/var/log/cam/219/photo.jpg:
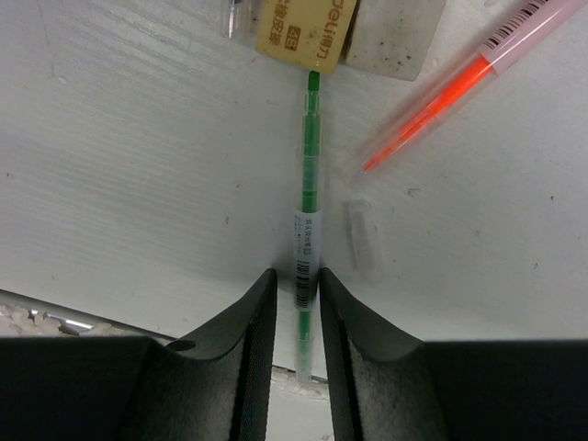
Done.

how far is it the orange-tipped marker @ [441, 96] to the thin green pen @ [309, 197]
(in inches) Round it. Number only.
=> 2
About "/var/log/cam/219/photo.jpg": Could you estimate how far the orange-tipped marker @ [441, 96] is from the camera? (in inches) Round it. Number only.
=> 4
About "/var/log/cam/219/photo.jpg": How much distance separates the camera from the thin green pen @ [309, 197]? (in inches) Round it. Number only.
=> 5
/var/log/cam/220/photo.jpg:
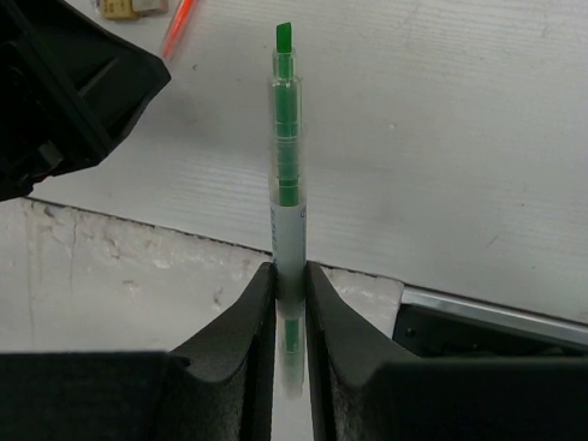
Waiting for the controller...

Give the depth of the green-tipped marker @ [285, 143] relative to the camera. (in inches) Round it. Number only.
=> 5
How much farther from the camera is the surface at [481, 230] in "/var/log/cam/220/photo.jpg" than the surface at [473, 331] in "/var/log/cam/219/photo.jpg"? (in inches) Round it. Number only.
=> 5
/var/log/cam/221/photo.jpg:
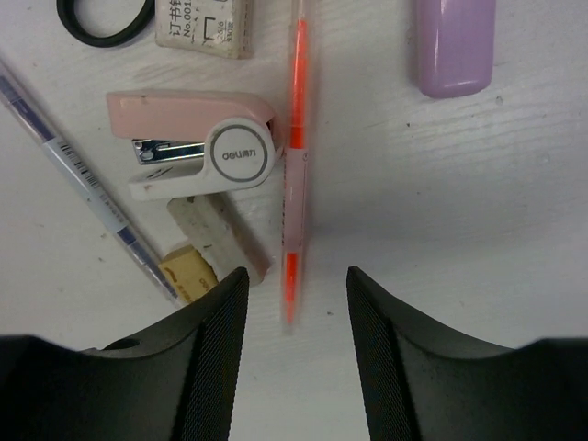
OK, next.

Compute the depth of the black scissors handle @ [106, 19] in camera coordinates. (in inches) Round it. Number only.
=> 5
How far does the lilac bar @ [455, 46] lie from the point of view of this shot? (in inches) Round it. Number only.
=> 5
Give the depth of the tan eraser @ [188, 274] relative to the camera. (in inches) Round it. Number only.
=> 7
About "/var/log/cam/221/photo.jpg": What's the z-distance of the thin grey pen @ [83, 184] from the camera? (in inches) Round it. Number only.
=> 6
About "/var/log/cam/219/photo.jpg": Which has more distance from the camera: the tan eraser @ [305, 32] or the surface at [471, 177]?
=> surface at [471, 177]
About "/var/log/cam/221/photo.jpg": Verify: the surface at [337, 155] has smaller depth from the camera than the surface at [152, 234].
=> yes
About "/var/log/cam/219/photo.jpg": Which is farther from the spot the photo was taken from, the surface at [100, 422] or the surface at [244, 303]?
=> surface at [244, 303]
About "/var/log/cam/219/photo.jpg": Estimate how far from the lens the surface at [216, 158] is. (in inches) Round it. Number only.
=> 5
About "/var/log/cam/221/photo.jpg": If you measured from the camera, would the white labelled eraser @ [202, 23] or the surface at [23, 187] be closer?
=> white labelled eraser @ [202, 23]
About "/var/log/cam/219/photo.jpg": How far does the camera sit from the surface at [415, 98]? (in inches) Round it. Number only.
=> 4
